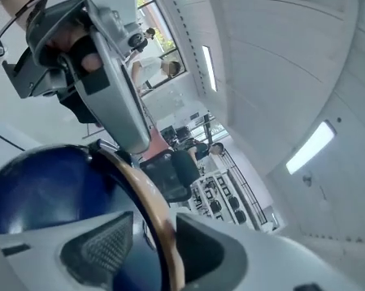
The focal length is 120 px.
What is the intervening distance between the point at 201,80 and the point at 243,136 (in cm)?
237.0

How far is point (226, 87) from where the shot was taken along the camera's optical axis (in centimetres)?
278.1

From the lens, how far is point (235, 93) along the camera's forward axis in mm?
2779

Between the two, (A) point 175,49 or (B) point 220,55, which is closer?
(B) point 220,55

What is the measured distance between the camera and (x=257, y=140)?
2.84m

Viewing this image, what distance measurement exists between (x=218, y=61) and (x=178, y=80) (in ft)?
6.09

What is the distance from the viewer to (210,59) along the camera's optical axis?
233.6cm

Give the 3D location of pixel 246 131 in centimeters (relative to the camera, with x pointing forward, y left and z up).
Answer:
(317.0, -169.3, 37.0)

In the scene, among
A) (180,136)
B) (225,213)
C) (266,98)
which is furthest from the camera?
(180,136)

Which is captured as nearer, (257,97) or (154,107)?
(257,97)

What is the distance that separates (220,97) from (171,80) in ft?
5.61

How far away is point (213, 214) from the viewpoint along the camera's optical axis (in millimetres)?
2537

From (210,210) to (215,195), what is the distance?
401 mm

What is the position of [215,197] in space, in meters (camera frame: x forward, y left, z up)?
(2.762, -0.811, -1.199)

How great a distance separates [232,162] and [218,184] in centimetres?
507.3

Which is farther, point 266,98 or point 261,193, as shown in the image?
point 261,193

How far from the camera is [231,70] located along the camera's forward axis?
2436 millimetres

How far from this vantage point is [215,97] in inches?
150.12

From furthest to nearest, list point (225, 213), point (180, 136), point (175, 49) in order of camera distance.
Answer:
point (180, 136) > point (175, 49) > point (225, 213)

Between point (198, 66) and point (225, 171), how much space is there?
3.35m

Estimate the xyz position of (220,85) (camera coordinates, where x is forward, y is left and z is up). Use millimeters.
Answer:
(3058, -1020, 1542)

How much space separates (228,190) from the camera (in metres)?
2.74

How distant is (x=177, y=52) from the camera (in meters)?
3.50
